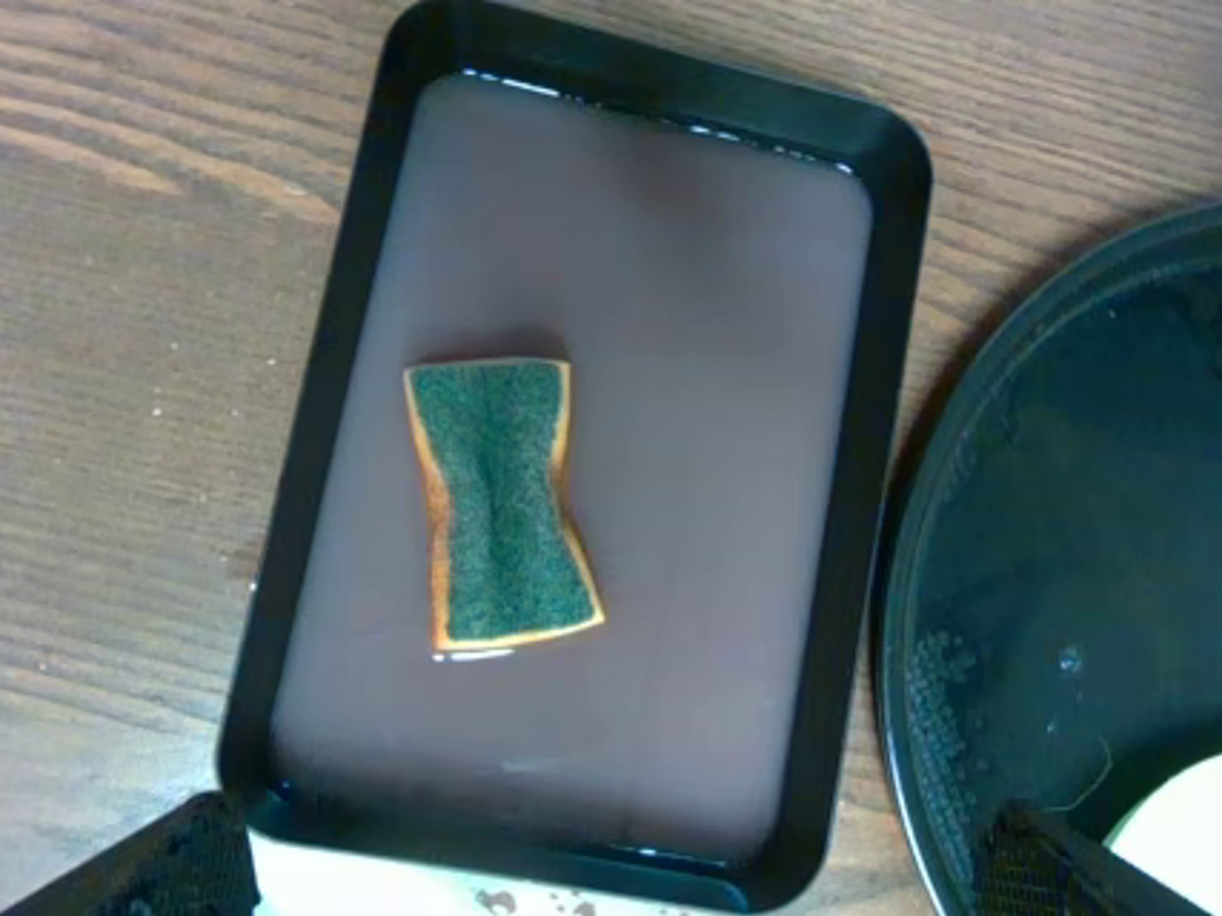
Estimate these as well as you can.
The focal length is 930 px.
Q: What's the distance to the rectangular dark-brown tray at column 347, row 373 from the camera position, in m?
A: 0.317 meters.
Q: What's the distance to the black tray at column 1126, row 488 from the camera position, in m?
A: 0.351 meters.
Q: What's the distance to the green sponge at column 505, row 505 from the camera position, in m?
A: 0.299 meters.
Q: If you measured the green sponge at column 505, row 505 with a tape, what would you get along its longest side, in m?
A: 0.092 meters.
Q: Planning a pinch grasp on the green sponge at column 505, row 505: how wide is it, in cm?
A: 4.5 centimeters.
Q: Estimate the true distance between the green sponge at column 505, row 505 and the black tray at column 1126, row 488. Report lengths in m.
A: 0.235 meters.
